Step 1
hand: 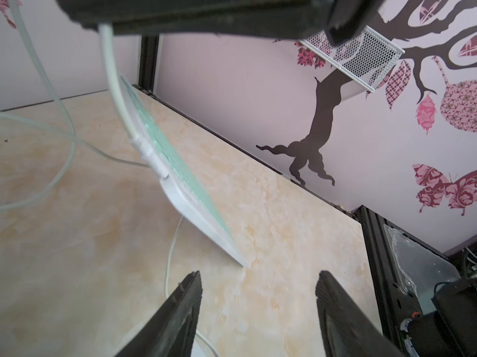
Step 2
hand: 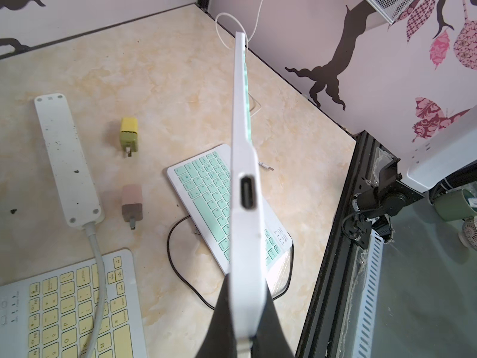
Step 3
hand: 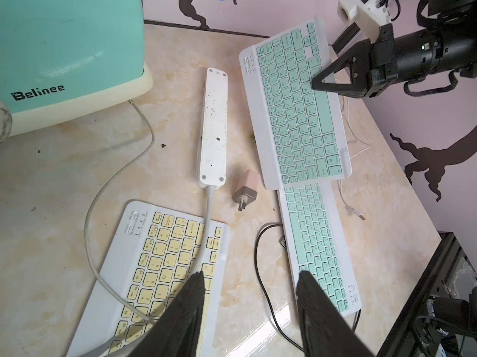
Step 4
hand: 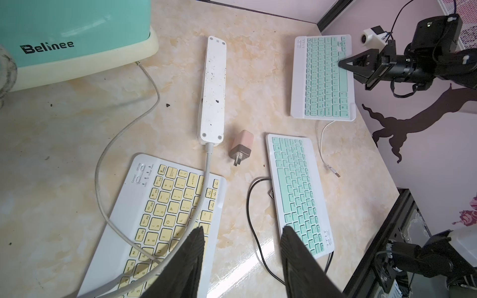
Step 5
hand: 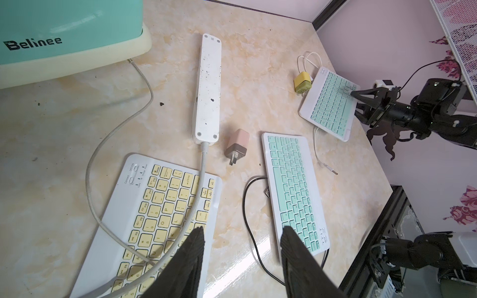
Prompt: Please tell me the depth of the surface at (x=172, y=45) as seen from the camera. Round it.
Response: 13 inches

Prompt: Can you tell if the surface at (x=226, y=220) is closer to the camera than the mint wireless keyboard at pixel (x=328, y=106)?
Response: Yes

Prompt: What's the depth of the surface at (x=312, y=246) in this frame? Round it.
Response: 14 inches

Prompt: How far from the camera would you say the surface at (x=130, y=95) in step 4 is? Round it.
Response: 11 inches

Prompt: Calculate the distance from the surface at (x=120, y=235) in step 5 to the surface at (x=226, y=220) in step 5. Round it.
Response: 6 inches

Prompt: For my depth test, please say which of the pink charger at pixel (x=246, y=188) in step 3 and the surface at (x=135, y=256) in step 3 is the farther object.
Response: The pink charger at pixel (x=246, y=188) in step 3

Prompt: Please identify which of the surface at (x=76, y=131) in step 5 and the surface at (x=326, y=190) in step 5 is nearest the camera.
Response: The surface at (x=76, y=131) in step 5

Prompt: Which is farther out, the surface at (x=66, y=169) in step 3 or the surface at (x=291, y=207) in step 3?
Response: The surface at (x=291, y=207) in step 3

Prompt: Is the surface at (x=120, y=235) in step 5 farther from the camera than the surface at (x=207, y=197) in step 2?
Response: No

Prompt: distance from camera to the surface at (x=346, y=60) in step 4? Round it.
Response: 17 inches

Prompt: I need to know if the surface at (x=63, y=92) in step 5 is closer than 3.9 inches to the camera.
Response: No

